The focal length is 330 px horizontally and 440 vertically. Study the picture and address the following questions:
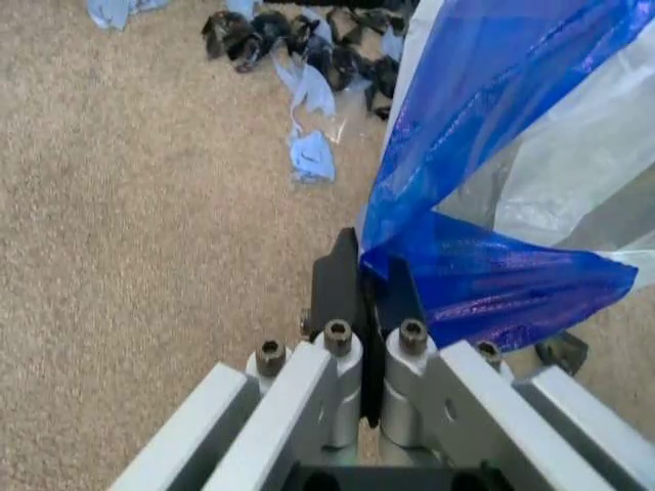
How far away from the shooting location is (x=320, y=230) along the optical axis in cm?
38.1

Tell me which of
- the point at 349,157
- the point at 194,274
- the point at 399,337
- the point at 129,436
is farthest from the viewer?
the point at 349,157

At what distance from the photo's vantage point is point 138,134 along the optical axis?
0.370 m

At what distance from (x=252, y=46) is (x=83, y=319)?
31.7 cm

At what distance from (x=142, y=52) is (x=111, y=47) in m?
0.036

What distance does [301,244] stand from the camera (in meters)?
0.370

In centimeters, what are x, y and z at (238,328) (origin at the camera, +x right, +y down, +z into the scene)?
(-8.7, 6.0, 32.6)

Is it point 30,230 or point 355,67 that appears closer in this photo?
point 30,230

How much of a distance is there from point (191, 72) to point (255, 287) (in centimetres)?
23.3

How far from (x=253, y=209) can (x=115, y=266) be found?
143 millimetres

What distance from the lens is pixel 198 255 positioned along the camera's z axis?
34.1 centimetres

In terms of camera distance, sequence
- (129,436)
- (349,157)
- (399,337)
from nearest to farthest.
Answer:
(399,337)
(129,436)
(349,157)

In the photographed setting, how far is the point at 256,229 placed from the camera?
365mm

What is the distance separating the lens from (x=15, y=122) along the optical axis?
1.124 ft

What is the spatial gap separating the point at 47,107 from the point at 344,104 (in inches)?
13.54

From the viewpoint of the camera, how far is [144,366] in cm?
29.6

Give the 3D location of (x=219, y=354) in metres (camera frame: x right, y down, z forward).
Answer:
(-0.103, 0.076, 0.313)

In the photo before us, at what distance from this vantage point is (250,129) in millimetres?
406

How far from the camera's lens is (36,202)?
0.321 meters

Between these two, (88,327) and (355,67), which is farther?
(355,67)

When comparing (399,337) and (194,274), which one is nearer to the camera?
(399,337)

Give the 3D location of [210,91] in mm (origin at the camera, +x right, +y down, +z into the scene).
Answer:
(-147, -147, 412)

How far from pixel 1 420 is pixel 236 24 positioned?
0.407 m
